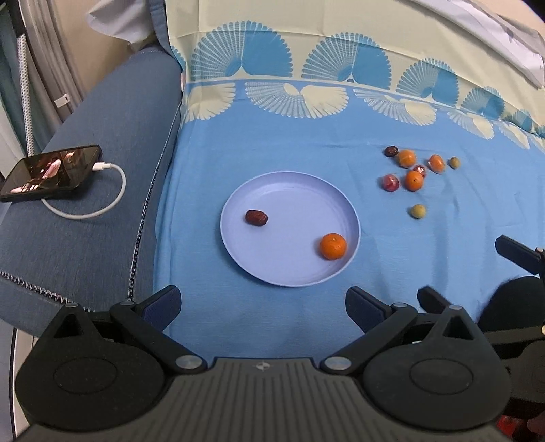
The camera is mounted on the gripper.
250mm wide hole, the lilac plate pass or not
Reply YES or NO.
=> YES
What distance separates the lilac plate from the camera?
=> Along the camera's viewing axis, the lilac plate is 387mm out.
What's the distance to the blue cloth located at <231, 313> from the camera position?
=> The distance from the camera to the blue cloth located at <231, 313> is 299mm.
